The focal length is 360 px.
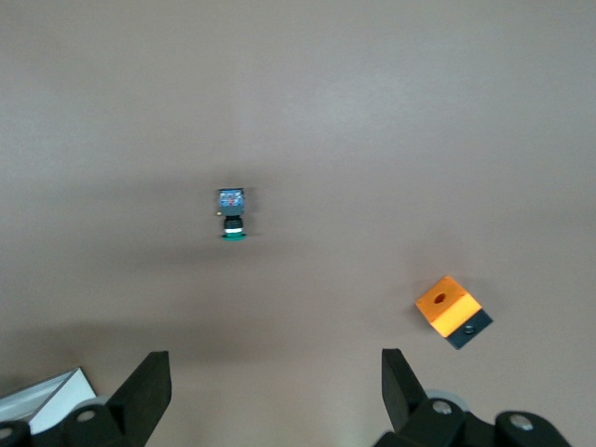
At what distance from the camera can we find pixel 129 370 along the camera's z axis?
0.633 m

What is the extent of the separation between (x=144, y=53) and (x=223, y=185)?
0.217 meters

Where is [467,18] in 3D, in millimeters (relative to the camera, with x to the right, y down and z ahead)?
(236, -293, 505)

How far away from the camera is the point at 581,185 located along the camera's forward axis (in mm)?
563

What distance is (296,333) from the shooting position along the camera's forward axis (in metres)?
0.620

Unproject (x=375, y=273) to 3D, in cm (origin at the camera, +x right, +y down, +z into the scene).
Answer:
(12.4, 8.0, 59.5)

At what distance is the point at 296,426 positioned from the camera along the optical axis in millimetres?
667

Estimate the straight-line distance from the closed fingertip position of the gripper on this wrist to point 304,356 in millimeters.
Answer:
498

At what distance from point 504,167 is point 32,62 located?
2.357ft

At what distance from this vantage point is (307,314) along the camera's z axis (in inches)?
24.08

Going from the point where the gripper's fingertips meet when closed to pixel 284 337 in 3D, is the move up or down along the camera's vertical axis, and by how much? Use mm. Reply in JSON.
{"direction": "down", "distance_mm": 135}

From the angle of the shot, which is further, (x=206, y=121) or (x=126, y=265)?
(x=126, y=265)

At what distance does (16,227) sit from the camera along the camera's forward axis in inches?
22.46

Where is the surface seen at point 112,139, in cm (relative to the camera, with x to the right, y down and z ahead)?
(-28.4, -13.0, 54.1)

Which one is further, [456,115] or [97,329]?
[97,329]

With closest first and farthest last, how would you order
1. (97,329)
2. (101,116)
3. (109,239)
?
(101,116), (109,239), (97,329)

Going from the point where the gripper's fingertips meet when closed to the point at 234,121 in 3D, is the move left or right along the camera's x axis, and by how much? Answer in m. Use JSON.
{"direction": "left", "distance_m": 0.088}

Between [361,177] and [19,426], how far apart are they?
508mm

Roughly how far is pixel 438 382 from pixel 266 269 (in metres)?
0.374

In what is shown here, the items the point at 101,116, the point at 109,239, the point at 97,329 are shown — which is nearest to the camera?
the point at 101,116

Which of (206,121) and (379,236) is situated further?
(379,236)

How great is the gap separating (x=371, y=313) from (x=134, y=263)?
40.2cm

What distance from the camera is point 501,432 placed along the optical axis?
0.312ft

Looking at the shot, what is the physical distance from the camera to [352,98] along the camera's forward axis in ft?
1.738

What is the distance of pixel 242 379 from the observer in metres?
0.641

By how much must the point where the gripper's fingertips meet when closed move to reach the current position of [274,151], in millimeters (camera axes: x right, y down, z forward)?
(-29, -171, 383)

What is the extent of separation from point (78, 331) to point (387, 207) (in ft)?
1.846
